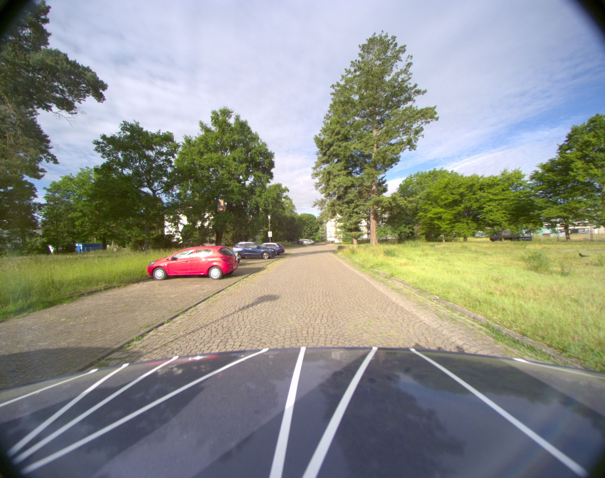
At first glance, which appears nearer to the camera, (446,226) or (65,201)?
(446,226)

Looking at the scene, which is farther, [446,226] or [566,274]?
[446,226]

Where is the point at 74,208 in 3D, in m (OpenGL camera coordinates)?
(-40.85, 5.85, -37.83)

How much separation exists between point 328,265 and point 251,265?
217 inches

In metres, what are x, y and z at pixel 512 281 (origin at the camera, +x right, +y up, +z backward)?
(6.95, -1.34, -7.06)

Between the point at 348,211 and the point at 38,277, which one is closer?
the point at 38,277

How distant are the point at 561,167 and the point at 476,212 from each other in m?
12.7

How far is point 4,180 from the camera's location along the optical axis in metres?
15.0

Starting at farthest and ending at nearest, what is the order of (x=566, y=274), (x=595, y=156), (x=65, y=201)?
(x=65, y=201) > (x=595, y=156) > (x=566, y=274)

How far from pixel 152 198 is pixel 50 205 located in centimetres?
2390

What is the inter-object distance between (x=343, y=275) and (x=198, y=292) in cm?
612

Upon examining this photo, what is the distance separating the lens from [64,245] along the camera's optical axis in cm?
3710

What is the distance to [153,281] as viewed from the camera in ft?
32.3

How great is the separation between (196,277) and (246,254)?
33.6 feet

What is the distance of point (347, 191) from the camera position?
3127cm

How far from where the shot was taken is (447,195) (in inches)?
1373

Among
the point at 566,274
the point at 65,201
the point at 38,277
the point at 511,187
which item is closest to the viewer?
the point at 38,277

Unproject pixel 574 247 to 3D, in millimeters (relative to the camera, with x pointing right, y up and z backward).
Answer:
(22391, -515, -17562)

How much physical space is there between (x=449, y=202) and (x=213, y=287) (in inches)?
1425

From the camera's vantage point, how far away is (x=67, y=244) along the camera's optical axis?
36.9 m

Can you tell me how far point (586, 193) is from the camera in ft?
62.7

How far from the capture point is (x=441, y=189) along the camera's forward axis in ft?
115

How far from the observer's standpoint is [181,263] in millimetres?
9270
